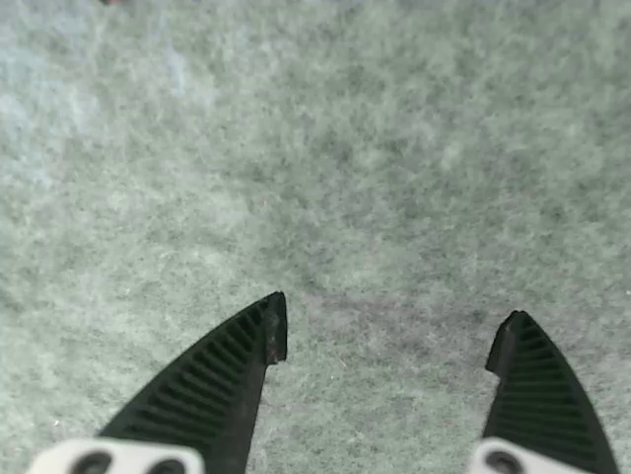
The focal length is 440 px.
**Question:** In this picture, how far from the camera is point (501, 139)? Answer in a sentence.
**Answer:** That's 10.6 centimeters.

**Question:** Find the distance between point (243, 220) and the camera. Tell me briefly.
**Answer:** Maybe 11.6 centimeters.

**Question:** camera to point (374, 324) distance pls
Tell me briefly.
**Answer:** About 13.1 centimeters from the camera.

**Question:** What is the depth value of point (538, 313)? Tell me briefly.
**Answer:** Maybe 12.8 centimeters.

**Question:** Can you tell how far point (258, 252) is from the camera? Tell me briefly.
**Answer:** About 12.1 centimeters from the camera.

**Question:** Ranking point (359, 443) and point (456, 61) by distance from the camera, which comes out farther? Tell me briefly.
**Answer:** Point (359, 443).

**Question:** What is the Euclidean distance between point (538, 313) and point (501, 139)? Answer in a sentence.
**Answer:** It's about 5.4 centimeters.

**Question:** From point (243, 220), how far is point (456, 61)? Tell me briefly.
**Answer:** Roughly 6.4 centimeters.

